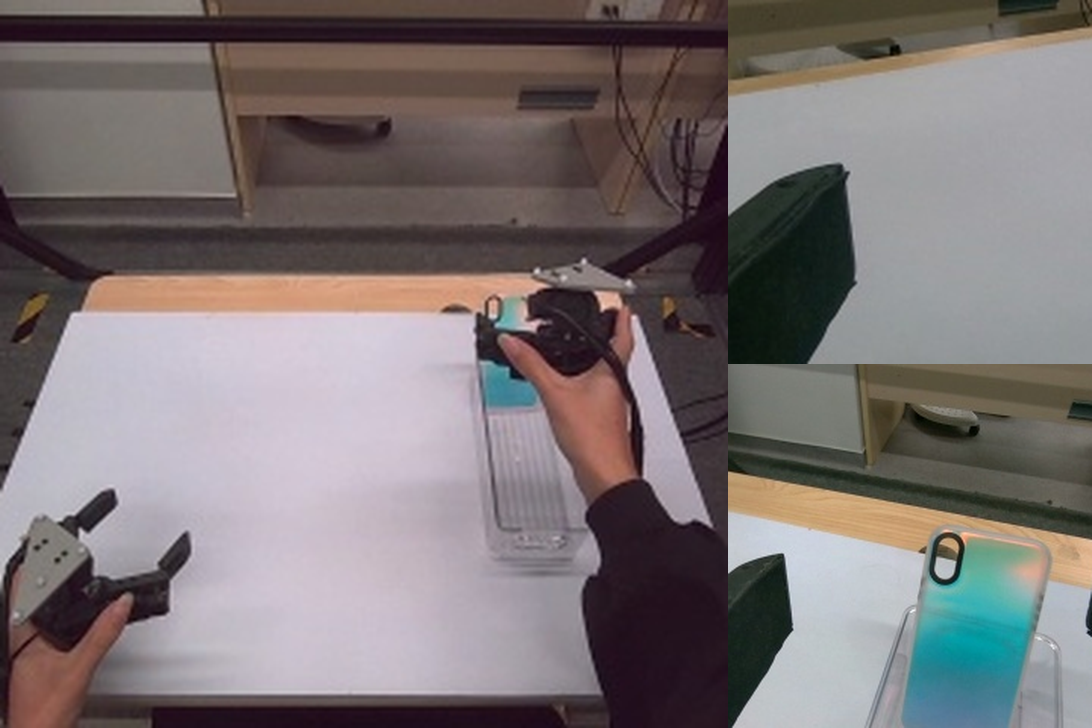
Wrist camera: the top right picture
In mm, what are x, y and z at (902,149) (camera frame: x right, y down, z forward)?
(-3, -21, 340)

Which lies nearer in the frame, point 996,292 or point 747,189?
point 996,292

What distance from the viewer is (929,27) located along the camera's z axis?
1547mm

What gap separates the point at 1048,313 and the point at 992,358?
0.031m

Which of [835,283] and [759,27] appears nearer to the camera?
[835,283]

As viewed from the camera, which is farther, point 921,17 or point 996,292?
point 921,17

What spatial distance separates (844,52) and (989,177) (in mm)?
1300

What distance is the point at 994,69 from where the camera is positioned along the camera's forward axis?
447mm

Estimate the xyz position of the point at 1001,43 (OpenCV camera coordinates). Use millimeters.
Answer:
(102, -156, 561)

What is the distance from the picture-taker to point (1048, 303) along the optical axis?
21.1 cm

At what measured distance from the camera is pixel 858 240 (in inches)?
10.46

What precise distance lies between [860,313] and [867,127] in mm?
174

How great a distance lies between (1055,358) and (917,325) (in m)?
0.057

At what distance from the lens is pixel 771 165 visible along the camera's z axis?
13.36 inches

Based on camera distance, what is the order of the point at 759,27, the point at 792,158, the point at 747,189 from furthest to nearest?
the point at 759,27 → the point at 792,158 → the point at 747,189

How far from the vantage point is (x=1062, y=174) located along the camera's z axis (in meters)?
0.293

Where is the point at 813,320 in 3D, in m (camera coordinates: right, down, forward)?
(-0.014, 0.022, 0.087)

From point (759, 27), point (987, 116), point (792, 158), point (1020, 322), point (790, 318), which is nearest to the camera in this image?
point (790, 318)

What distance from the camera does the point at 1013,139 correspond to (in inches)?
13.24

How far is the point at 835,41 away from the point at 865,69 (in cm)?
103.4

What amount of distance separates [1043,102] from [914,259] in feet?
0.634

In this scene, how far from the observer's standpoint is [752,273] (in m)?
0.071

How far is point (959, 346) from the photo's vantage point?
7.93 inches
